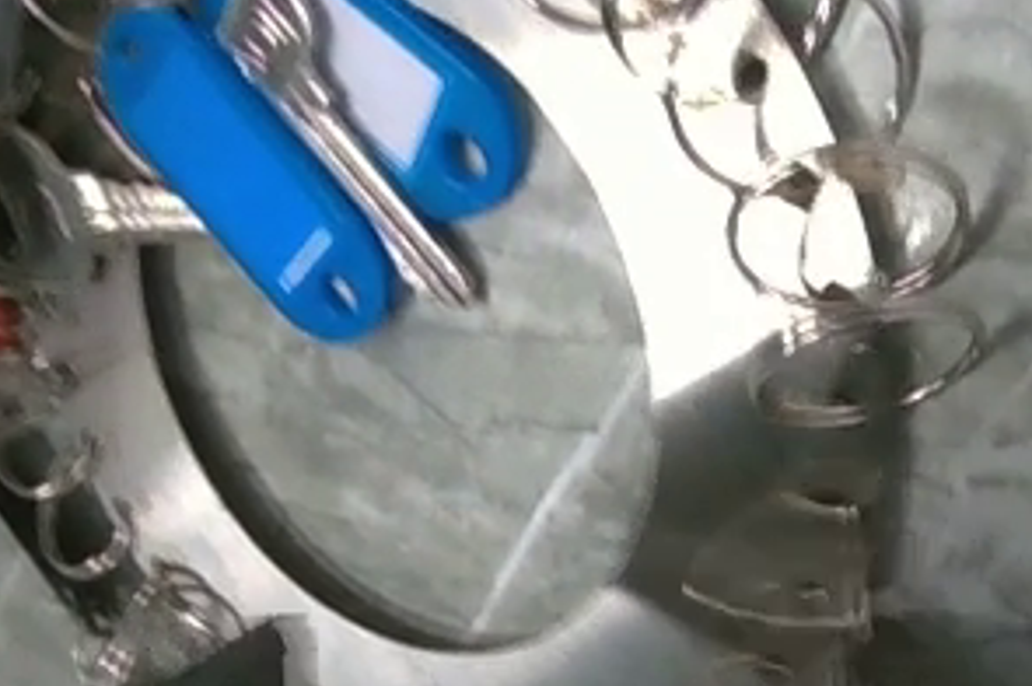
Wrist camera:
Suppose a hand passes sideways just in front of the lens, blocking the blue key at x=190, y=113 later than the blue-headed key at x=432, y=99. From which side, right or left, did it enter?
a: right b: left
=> a: right
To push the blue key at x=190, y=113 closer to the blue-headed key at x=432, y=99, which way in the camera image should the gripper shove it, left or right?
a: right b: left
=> a: right
